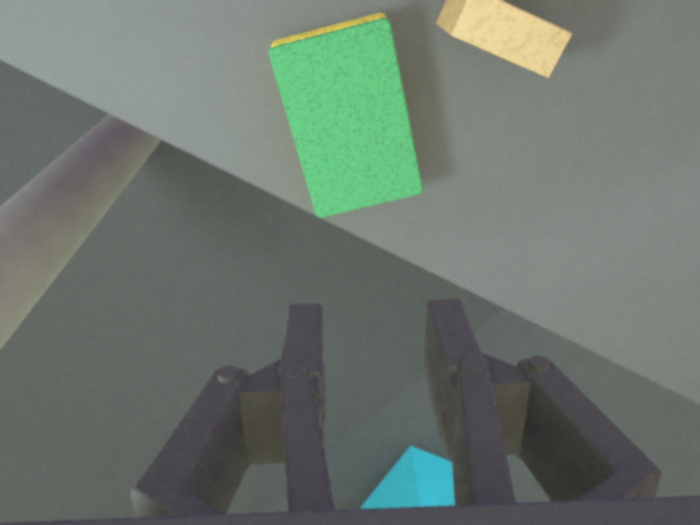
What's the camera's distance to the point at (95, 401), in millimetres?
roughly 1361 mm
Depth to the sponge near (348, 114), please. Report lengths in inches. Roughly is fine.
roughly 15 in
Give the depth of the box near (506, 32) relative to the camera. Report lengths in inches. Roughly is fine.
roughly 13 in
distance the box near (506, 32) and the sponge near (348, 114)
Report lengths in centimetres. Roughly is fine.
roughly 10 cm
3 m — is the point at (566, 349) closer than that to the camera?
yes
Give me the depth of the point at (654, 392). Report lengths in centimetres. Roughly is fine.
roughly 142 cm
